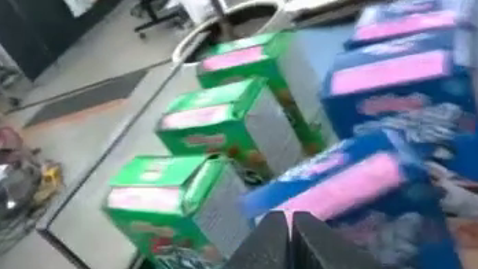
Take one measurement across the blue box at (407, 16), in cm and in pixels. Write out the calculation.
True size: about 6.4 cm
Opposite edges: (354, 27), (474, 4)
Size in pixels = sqrt((474 - 354)^2 + (27 - 4)^2) = 122 px
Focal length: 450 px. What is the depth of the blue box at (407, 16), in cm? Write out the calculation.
Distance = focal length * true size / size in pixels = 450 * 6.4 / 122 = 23.6 cm
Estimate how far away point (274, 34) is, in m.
0.305
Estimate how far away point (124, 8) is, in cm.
596.3
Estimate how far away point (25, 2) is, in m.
5.003
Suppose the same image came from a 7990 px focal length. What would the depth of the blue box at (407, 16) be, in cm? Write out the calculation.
Distance = focal length * true size / size in pixels = 7990 * 6.4 / 122 = 419.1 cm
